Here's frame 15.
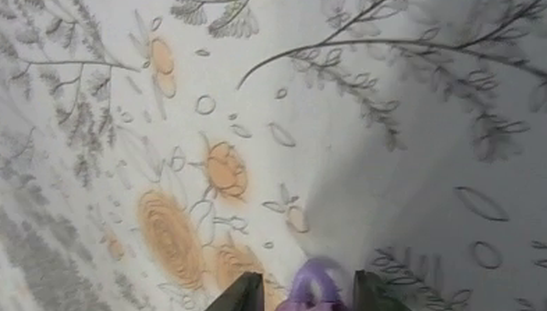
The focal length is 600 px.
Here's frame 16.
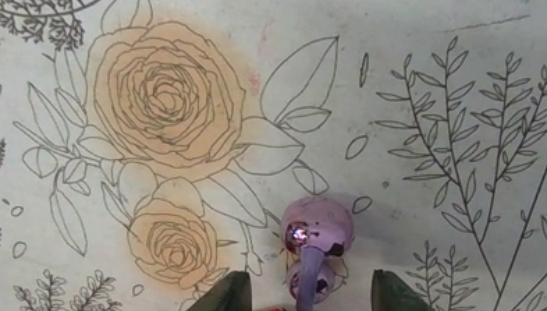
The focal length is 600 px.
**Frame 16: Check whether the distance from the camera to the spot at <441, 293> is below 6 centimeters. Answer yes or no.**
No.

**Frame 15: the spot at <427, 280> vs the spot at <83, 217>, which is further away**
The spot at <83, 217>.

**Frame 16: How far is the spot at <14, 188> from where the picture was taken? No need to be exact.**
17 centimeters.

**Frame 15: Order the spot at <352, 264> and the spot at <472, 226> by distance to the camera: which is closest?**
The spot at <472, 226>.

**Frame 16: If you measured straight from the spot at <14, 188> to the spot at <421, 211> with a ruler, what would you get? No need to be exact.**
11 centimeters.

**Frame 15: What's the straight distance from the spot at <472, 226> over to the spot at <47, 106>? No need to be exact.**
20 centimeters.

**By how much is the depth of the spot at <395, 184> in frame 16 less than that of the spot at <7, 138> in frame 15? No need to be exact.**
17 centimeters.

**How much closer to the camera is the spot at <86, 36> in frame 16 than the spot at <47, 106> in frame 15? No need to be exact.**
11 centimeters.

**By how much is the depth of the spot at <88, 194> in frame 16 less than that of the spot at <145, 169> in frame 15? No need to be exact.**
5 centimeters.

